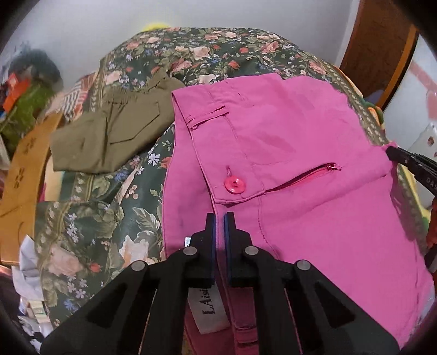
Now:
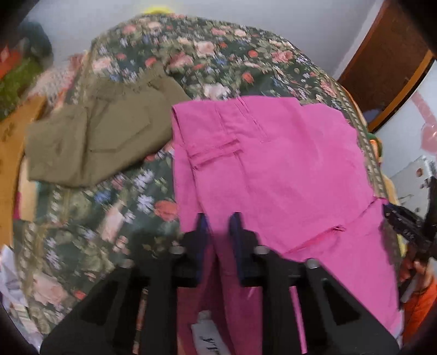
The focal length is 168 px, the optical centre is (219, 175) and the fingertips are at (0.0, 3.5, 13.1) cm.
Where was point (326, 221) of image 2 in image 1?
[316, 161]
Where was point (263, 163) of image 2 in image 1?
[249, 120]
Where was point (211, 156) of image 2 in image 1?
[203, 119]
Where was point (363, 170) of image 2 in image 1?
[357, 127]
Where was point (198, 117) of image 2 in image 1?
[192, 96]
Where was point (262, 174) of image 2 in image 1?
[248, 127]
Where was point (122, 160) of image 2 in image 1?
[137, 144]
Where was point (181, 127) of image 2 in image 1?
[179, 105]
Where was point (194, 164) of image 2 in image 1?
[190, 127]
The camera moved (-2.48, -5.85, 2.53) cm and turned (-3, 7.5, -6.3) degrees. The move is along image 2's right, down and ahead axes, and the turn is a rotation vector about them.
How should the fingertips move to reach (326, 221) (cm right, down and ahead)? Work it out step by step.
Same point in image 1: (316, 161)
Lens distortion: too large to triangulate
Depth ≈ 13.9 cm
Right of the camera ≈ 10.7 cm
Down from the camera ≈ 4.5 cm
From the fingertips = (right, down, depth) - fingertips = (10.7, 4.5, 13.9) - (0.0, 3.5, 13.1) = (10.7, 1.0, 0.8) cm
Between the fingers? no
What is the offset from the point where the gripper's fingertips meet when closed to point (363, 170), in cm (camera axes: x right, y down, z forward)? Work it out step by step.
Same point in image 1: (357, 127)
Lens distortion: too large to triangulate
Depth ≈ 20.0 cm
Right of the camera ≈ 23.6 cm
Down from the camera ≈ -0.9 cm
From the fingertips = (right, down, depth) - fingertips = (23.6, -0.9, 20.0) - (0.0, 3.5, 13.1) = (23.6, -4.4, 6.9) cm
Between the fingers? no
